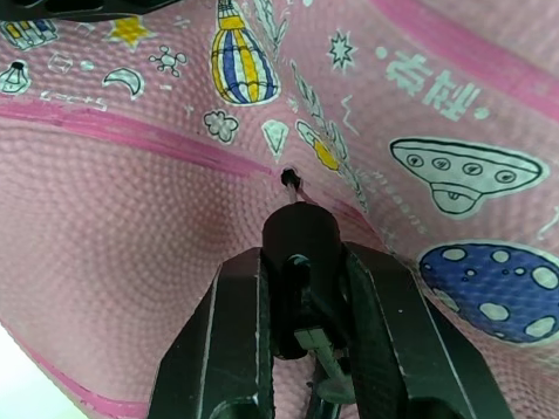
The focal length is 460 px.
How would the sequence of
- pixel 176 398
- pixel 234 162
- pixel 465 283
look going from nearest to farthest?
pixel 176 398 < pixel 465 283 < pixel 234 162

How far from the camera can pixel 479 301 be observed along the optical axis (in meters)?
0.08

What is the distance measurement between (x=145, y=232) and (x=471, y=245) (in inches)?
2.50

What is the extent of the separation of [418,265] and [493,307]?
0.047 ft

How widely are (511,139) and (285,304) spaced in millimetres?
46

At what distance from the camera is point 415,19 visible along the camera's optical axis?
0.206 ft

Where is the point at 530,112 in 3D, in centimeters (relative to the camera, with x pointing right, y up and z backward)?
(3.3, 1.3, -6.3)

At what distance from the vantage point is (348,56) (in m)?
0.07

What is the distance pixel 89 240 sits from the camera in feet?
0.30

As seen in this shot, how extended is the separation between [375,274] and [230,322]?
0.084 ft

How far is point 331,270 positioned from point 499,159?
3.5 centimetres

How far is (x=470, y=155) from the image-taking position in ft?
0.22

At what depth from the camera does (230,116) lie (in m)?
0.11

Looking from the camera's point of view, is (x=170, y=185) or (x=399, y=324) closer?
(x=399, y=324)

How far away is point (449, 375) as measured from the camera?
62mm

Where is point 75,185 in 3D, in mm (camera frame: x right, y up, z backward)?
(-41, 5, -90)

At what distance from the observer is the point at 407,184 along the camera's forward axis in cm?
7.6

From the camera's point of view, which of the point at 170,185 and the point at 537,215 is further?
the point at 170,185

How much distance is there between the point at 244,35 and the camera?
0.10 m

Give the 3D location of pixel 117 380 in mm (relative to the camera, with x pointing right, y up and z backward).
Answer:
(-36, -38, -98)

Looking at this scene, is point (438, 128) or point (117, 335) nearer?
point (438, 128)

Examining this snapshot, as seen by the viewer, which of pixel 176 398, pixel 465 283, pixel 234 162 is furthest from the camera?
pixel 234 162
